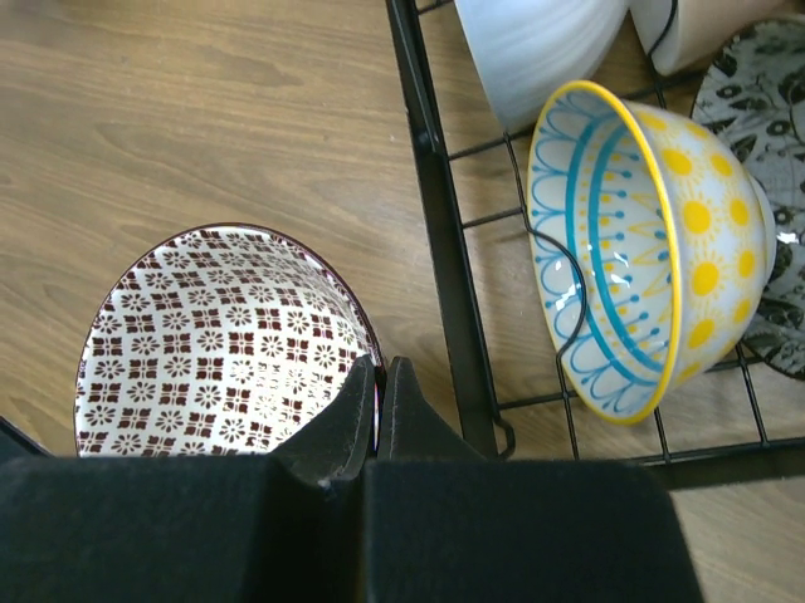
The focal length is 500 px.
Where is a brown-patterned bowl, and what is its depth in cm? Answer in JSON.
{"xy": [224, 339], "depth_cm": 19.1}
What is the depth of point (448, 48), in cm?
28.7
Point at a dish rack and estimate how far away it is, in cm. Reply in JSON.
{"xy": [767, 457], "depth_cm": 17.9}
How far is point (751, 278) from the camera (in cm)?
13.6
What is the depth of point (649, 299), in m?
0.209
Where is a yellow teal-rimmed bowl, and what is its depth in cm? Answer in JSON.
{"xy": [619, 172], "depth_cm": 20.4}
